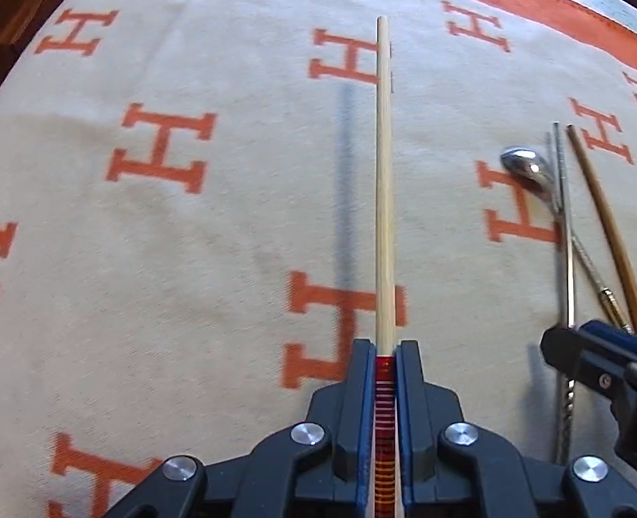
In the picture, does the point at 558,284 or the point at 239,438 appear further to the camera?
the point at 558,284

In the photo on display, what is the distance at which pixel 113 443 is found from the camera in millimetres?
129

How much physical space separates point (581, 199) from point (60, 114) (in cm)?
28.4

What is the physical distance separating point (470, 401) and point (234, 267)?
0.11 meters

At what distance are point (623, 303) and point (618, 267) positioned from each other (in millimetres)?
20

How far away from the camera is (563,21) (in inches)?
10.85

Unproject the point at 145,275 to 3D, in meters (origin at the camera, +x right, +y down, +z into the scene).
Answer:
(-0.068, 0.007, 0.155)

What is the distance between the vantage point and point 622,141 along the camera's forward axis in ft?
0.74

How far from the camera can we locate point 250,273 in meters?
0.16

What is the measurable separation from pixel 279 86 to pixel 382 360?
14.6 centimetres

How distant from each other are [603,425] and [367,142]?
176 millimetres

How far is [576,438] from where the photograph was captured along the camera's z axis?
0.15 m

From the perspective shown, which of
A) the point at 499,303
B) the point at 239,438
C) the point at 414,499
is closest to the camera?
the point at 414,499

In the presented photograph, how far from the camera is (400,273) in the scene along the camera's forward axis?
0.17 metres

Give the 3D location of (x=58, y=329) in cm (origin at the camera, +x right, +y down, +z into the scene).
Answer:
(-10.4, 2.8, 14.1)

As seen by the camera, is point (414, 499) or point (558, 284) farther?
point (558, 284)

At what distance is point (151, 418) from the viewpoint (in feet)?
0.44

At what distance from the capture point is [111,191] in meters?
0.17

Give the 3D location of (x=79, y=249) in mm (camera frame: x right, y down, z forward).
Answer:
(-100, -3, 155)

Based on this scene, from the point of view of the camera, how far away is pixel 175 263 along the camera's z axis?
158 millimetres

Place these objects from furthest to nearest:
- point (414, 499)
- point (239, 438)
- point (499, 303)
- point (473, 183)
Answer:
point (473, 183)
point (499, 303)
point (239, 438)
point (414, 499)

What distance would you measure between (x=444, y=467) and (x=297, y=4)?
25.3 centimetres

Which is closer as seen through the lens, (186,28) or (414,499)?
(414,499)
